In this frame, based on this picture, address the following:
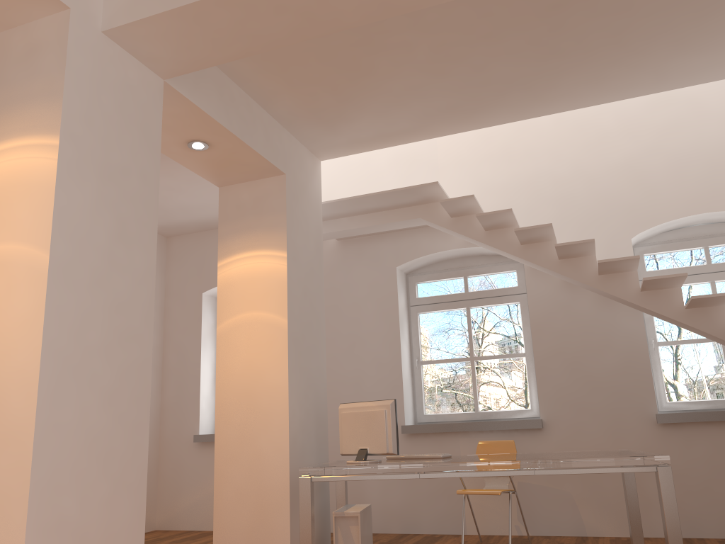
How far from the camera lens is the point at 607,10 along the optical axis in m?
3.84

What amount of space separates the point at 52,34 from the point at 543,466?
3545 mm

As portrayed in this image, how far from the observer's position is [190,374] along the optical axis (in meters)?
7.23

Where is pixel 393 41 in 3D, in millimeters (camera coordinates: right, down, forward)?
(199, -1491, 4062)

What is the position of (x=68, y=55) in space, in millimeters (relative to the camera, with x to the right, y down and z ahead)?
(-1395, -1026, 2978)

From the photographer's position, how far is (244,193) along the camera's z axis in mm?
5164

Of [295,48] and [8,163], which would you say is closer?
[8,163]

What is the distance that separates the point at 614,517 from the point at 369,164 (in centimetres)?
422

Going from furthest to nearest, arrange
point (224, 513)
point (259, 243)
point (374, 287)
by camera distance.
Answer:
point (374, 287) > point (259, 243) > point (224, 513)

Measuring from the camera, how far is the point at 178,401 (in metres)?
7.21

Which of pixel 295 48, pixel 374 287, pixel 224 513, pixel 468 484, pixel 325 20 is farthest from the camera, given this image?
pixel 374 287

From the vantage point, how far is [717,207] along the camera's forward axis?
563 cm

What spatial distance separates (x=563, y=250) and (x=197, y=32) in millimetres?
3267

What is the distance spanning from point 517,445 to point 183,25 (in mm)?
4520

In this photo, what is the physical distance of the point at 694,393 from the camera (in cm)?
722

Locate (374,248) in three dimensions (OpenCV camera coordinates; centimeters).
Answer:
(13, -25, 675)

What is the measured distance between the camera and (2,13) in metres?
3.05

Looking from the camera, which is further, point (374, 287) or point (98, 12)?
point (374, 287)

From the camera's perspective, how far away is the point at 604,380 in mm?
5656

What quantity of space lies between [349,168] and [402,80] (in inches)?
103

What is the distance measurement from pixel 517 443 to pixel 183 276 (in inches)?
169

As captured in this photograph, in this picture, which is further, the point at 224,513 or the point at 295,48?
the point at 224,513

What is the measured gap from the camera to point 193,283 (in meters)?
7.50
